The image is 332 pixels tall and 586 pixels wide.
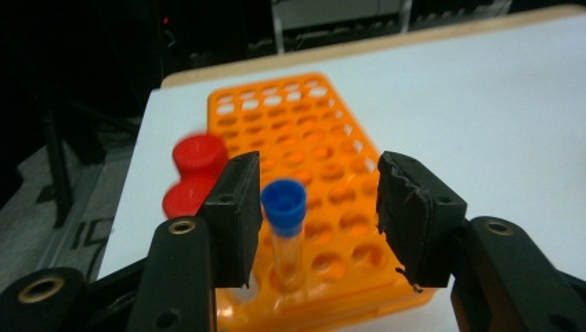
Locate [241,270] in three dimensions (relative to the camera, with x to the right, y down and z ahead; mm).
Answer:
(-13, 27, 77)

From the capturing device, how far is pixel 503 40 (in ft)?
1.491

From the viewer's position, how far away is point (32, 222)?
113.4 centimetres

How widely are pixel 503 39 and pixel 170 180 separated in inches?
20.46

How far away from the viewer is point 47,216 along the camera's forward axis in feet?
3.757

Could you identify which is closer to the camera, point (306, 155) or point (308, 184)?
point (308, 184)

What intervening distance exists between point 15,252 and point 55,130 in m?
0.456

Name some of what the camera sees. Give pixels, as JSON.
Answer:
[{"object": "blue-capped tube", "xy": [285, 228]}]

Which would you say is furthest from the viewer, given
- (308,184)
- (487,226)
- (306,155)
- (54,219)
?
(54,219)

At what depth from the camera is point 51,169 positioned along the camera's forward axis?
1.133 meters

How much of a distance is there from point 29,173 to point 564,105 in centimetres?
181.6

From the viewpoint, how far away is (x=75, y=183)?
1.268 meters

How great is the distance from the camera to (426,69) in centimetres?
40.8

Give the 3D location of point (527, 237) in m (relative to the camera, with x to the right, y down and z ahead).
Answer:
(0.051, 0.015, 0.065)

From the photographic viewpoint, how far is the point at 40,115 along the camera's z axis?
114.5 centimetres

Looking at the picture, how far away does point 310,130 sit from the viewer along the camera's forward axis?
24.9cm

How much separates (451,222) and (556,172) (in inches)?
10.21
